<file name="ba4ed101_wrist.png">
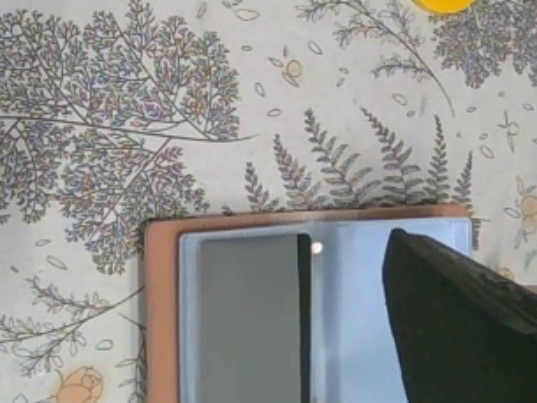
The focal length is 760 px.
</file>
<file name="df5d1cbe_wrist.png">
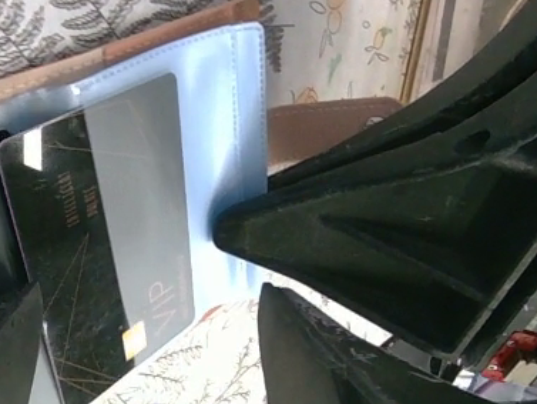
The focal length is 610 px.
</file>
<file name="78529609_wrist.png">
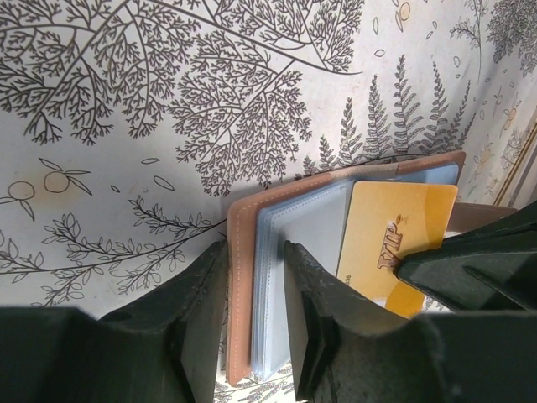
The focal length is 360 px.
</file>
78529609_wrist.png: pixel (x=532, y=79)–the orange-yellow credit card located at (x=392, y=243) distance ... 18.6 cm
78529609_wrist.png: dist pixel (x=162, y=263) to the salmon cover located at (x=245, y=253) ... 3.4 cm
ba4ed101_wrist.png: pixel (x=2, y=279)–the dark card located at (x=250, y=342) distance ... 10.5 cm
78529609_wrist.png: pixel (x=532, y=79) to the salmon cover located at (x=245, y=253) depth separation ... 11.5 cm
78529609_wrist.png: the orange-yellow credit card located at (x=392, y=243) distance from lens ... 19.5 cm
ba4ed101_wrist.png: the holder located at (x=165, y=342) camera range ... 30.5 cm
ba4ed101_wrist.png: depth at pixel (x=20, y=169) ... 27.5 cm
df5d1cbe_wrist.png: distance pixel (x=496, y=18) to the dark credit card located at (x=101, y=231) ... 27.3 cm
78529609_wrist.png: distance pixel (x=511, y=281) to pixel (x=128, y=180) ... 19.7 cm
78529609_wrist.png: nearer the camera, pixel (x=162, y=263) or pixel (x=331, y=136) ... pixel (x=162, y=263)
